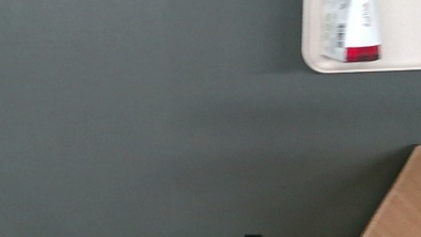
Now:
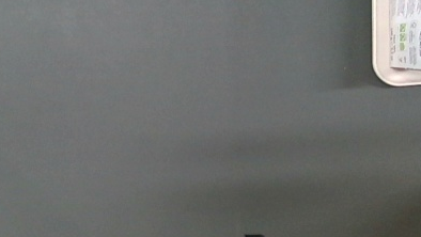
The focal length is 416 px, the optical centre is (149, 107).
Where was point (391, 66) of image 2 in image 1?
[320, 54]
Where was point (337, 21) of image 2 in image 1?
[270, 8]
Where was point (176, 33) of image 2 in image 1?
[117, 15]
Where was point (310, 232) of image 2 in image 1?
[240, 205]
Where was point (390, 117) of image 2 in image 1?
[318, 102]
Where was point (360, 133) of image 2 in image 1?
[289, 116]
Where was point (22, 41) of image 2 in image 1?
out of view
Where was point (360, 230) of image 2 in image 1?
[286, 205]
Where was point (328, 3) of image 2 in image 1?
out of view
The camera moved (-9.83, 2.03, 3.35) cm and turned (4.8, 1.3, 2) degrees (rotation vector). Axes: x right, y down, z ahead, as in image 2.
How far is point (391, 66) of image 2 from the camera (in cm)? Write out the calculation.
Same point in image 1: (320, 54)
Lens distortion: small
With the camera's turn undone = (320, 54) rotated by (-4.8, -1.3, -2) degrees = (306, 84)
Disparity in x = 306 - 391 = -85 px
Pixels from centre = 306 - 149 = 157 px
Depth = (focal length · move right - pixels from centre · move ahead) / disparity = (416 · (-9.83) - 157 · 3.35) / (-85) = (-4089.28 - 525.95) / (-85) = -4615.23 / (-85) = 54.3 cm
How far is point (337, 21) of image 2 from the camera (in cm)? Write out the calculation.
Same point in image 1: (270, 8)
Lens distortion: small
With the camera's turn undone = (270, 8) rotated by (-4.8, -1.3, -2) degrees = (255, 41)
Disparity in x = 255 - 337 = -82 px
Pixels from centre = 255 - 149 = 106 px
Depth = (focal length · move right - pixels from centre · move ahead) / disparity = (416 · (-9.83) - 106 · 3.35) / (-82) = (-4089.28 - 355.1) / (-82) = -4444.38 / (-82) = 54.2 cm
